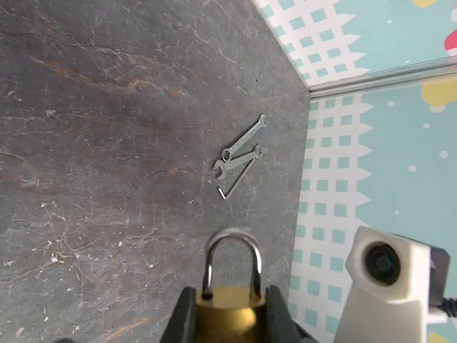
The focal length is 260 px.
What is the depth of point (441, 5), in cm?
50.9
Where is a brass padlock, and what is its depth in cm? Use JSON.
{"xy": [230, 308], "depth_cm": 7.9}
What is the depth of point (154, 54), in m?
0.336
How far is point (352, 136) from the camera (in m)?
0.708
